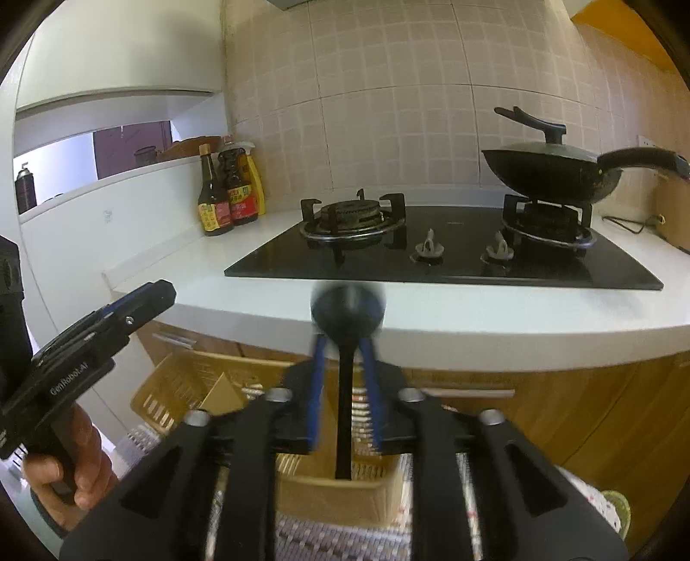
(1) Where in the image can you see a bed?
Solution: This image doesn't seem to have a bed in it.
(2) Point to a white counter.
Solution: (475,319)
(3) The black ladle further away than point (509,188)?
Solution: No
